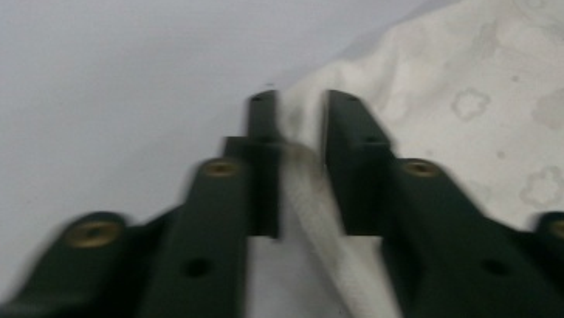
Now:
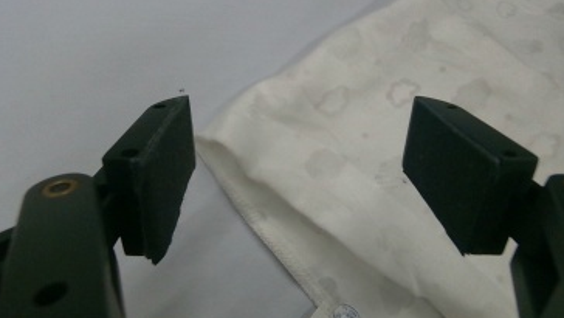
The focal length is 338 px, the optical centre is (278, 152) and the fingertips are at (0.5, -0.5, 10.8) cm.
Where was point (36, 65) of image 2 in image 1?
[45, 68]
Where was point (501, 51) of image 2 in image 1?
out of view
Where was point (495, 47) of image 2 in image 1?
out of view
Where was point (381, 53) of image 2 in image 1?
[451, 55]
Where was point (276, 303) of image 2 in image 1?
out of view
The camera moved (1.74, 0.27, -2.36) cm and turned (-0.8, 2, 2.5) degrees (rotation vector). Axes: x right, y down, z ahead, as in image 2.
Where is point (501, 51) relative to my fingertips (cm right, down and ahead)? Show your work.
Match in image 1: out of view, so can't triangulate
Depth ≈ 20.0 cm
Right of the camera = (x − centre x) × depth ÷ focal length = (501 − 278) × 20.0 ÷ 338 = 13.2 cm
Down from the camera = (y − centre y) × depth ÷ focal length = (51 − 152) × 20.0 ÷ 338 = -6.0 cm
From the fingertips = (right, down, depth) − fingertips = (13.2, -6.0, 20.0) − (0.5, -0.5, 10.8) = (12.7, -5.5, 9.2) cm
Would closing now pinch that exact spot? no
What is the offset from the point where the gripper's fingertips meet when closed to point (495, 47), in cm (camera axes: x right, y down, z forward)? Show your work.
Match in image 1: out of view, so can't triangulate
Depth ≈ 20.2 cm
Right of the camera = (x − centre x) × depth ÷ focal length = (495 − 278) × 20.2 ÷ 338 = 13.0 cm
Down from the camera = (y − centre y) × depth ÷ focal length = (47 − 152) × 20.2 ÷ 338 = -6.3 cm
From the fingertips = (right, down, depth) − fingertips = (13.0, -6.3, 20.2) − (0.5, -0.5, 10.8) = (12.5, -5.8, 9.4) cm
Would closing now pinch that exact spot? no
